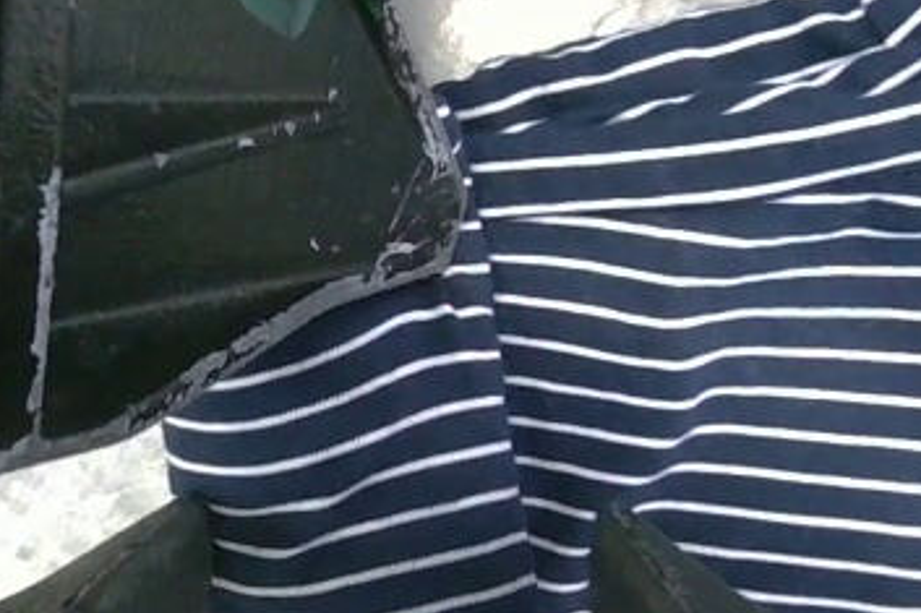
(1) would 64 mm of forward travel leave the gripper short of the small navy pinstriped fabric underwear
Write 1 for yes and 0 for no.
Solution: 0
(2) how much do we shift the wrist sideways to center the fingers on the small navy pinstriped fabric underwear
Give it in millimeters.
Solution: 61 to the right
